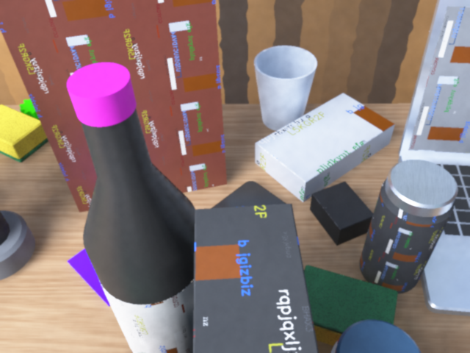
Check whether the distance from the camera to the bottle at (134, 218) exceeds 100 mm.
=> Yes.
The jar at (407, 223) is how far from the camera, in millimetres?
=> 384 mm.
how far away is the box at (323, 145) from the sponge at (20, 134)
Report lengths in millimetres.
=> 399 mm.
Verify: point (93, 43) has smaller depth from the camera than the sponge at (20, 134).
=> Yes.
